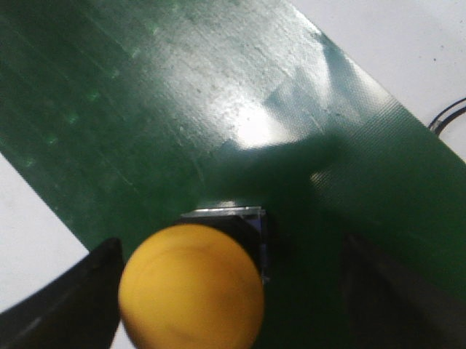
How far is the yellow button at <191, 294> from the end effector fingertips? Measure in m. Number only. 0.032
